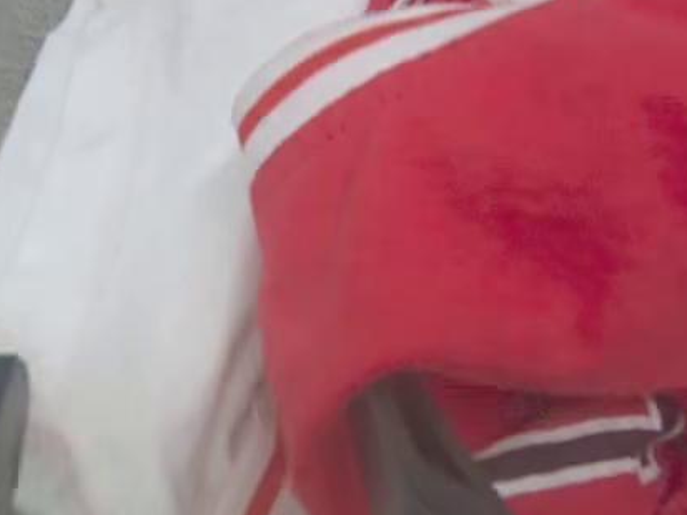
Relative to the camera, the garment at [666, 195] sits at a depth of 0.102 metres.
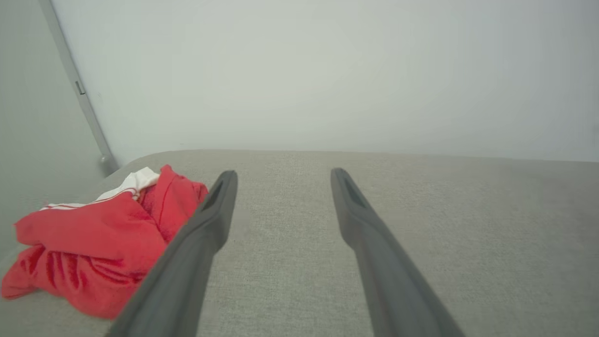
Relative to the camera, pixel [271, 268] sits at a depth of 0.234 metres.
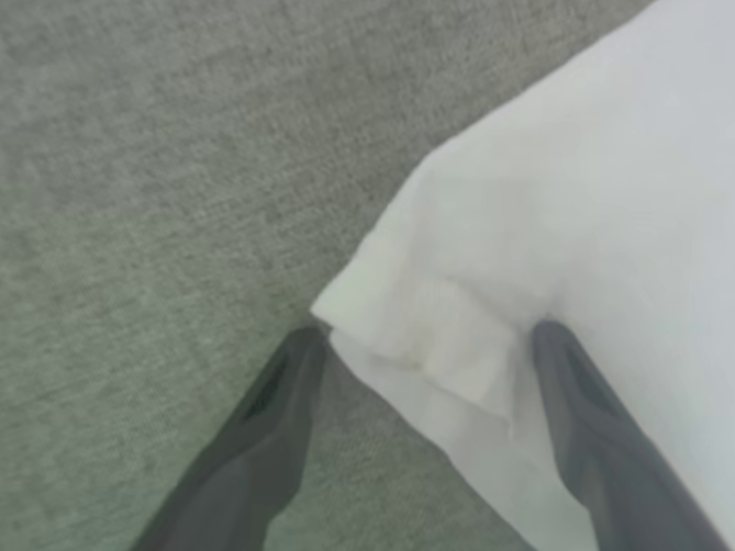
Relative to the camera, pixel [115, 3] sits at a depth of 0.094 metres.
